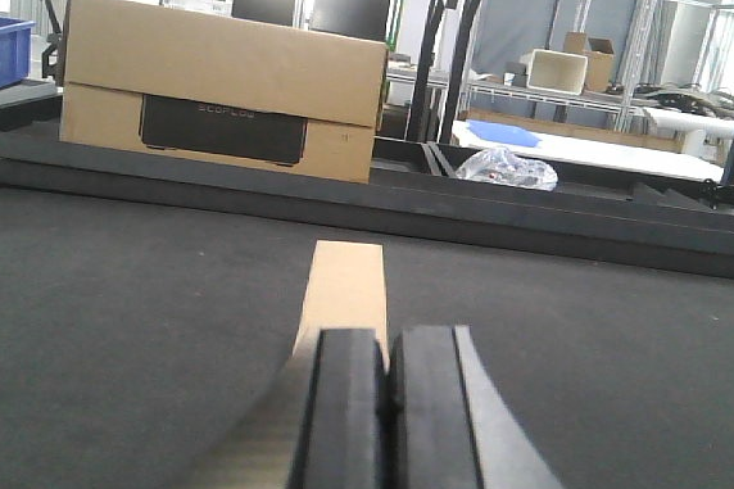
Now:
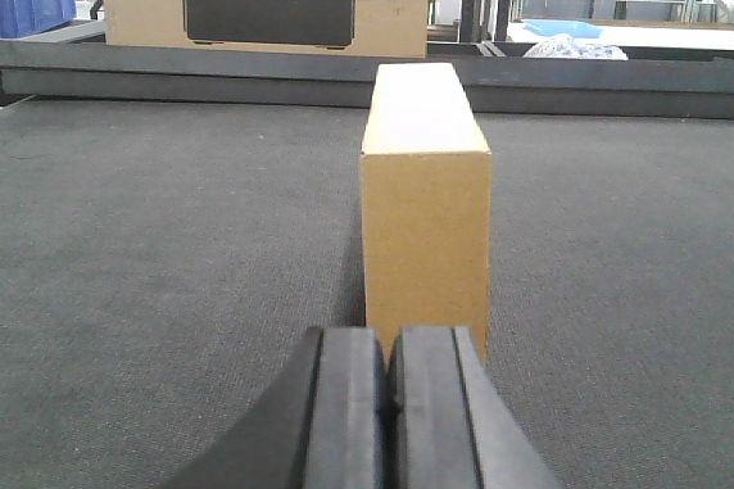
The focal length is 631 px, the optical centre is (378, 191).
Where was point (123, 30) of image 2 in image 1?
[79, 127]
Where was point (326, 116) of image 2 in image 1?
[268, 231]
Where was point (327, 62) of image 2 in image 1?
[275, 178]
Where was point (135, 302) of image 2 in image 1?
[58, 458]
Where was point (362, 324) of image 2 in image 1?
out of view
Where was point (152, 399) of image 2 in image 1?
out of view
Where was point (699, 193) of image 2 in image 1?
[599, 353]
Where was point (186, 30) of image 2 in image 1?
[141, 134]
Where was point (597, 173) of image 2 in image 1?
[511, 323]
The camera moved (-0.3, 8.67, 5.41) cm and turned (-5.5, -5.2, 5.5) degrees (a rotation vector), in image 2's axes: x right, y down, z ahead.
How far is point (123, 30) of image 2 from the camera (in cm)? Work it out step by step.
Match in image 1: (79, 127)
Lens distortion: small
Corrected for the turn = (79, 127) rotated by (5.5, 5.2, -5.5) degrees = (136, 94)
Disparity in y = 94 - 30 = 64 px
Pixels from centre = 94 - 191 = -97 px
Depth = (focal length · move down - pixels from centre · move ahead) / disparity = (631 · 8.67 - (-97) · 5.41) / 64 = (5470.77 - (-524.77)) / 64 = 5995.54 / 64 = 93.7 cm
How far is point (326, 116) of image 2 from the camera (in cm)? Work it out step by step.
Match in image 1: (268, 231)
Lens distortion: small
Corrected for the turn = (268, 231) rotated by (5.5, 5.2, -5.5) degrees = (328, 178)
Disparity in y = 178 - 116 = 62 px
Pixels from centre = 178 - 191 = -13 px
Depth = (focal length · move down - pixels from centre · move ahead) / disparity = (631 · 8.67 - (-13) · 5.41) / 62 = (5470.77 - (-70.33)) / 62 = 5541.1 / 62 = 89.4 cm
